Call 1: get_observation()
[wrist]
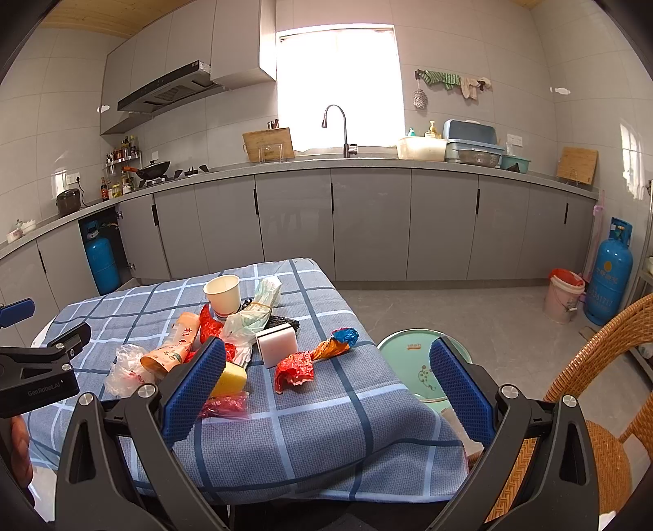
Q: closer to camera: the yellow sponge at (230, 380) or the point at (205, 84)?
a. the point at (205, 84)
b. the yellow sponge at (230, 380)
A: b.
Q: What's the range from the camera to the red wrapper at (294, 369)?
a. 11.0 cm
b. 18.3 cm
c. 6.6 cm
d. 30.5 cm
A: d.
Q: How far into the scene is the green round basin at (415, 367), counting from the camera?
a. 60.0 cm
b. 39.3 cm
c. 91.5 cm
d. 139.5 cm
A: a.
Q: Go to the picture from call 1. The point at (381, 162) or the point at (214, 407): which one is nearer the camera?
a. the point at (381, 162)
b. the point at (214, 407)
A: b.
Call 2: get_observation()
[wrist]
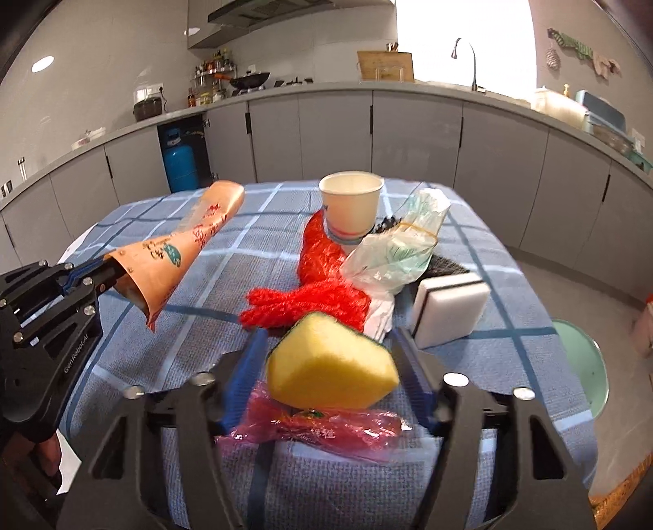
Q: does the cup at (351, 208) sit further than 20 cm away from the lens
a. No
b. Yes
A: b.
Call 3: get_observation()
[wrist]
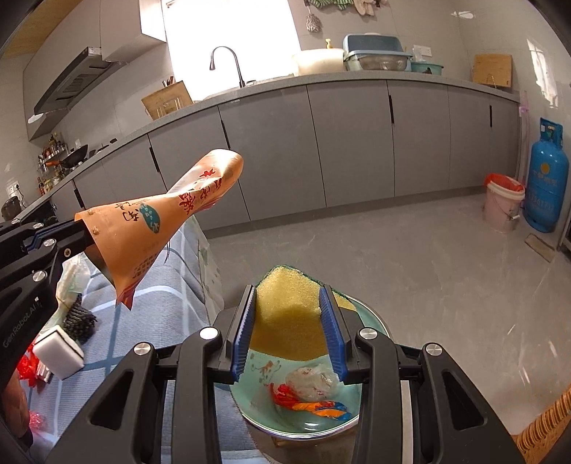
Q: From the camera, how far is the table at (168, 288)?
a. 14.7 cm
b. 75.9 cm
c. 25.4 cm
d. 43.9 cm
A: c.
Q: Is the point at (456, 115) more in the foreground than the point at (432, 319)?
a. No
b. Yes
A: a.
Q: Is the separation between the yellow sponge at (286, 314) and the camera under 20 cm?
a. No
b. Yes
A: b.
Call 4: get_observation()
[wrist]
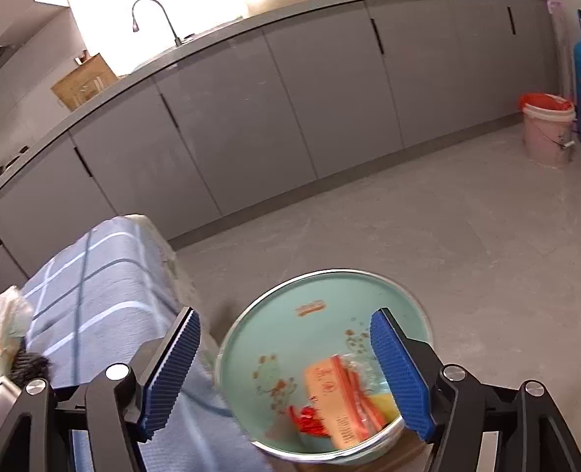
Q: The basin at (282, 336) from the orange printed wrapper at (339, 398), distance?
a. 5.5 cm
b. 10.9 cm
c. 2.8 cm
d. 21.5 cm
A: b.
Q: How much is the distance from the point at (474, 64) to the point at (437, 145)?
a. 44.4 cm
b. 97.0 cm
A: a.
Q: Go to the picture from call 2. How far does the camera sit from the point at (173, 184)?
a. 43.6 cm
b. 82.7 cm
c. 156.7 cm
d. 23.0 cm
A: c.
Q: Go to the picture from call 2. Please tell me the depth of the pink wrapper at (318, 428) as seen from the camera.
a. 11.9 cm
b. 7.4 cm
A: a.
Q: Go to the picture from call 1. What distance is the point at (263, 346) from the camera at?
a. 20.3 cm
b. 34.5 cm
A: b.
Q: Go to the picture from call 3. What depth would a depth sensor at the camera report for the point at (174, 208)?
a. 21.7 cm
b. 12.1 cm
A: b.
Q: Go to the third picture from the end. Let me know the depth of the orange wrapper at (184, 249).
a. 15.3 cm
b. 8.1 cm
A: a.
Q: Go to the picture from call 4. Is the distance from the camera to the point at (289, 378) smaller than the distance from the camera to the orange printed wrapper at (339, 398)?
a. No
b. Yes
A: a.
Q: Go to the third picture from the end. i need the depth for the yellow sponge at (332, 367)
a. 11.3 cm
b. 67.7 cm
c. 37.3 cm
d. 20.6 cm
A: a.
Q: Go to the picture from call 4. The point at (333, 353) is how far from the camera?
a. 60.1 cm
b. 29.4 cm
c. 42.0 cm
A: c.
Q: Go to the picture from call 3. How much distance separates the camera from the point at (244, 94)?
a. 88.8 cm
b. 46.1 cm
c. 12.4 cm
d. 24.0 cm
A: a.
